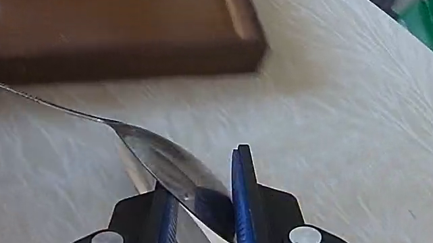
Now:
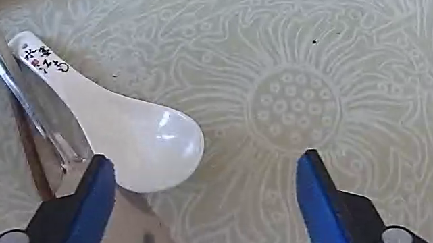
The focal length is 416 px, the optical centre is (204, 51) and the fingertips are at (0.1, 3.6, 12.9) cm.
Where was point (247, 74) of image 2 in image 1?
[360, 236]
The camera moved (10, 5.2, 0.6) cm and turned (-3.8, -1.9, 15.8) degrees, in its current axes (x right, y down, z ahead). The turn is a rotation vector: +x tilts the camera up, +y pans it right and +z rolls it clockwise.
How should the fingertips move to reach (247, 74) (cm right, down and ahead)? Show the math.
Same point in image 1: (360, 236)
Lens distortion: too large to triangulate
Depth by eye ≈ 20.9 cm
Right of the camera = (x - centre x) * depth / focal length = (247 - 204) * 20.9 / 416 = 2.2 cm
Down from the camera = (y - centre y) * depth / focal length = (74 - 51) * 20.9 / 416 = 1.2 cm
Offset = (right, down, depth) - fingertips = (2.2, 1.2, 20.9) - (0.1, 3.6, 12.9) = (2.1, -2.4, 8.0) cm
Is that point where the fingertips would close? no
